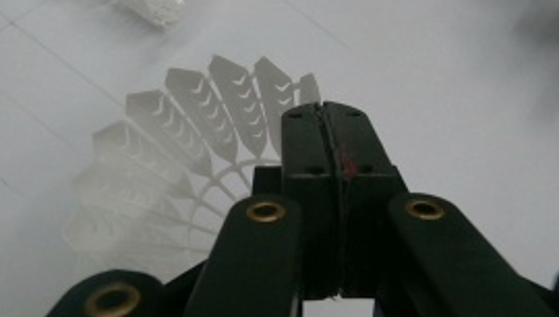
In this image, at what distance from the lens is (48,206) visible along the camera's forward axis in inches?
7.80

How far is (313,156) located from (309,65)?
0.17 m

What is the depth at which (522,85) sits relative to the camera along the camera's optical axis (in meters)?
0.30

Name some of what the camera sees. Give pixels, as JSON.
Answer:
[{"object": "white shuttlecock", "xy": [168, 156]}]

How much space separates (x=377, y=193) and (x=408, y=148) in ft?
0.58

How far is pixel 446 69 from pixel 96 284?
0.27m

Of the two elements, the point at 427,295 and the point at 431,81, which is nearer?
the point at 427,295

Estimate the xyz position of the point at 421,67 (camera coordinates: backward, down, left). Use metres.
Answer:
(-0.285, -0.058, -0.091)

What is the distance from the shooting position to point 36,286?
184mm

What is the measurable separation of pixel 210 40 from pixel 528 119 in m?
0.21

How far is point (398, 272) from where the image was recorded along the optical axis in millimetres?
75

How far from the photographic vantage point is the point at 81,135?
0.21 metres

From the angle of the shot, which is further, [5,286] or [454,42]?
[454,42]

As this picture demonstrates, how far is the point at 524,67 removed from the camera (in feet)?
1.01

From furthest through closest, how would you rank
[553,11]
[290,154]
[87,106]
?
[553,11] → [87,106] → [290,154]

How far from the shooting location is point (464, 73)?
0.29m

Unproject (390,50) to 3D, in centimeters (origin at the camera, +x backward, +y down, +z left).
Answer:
(-28.4, -6.8, -7.0)

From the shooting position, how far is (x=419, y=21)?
0.30 meters
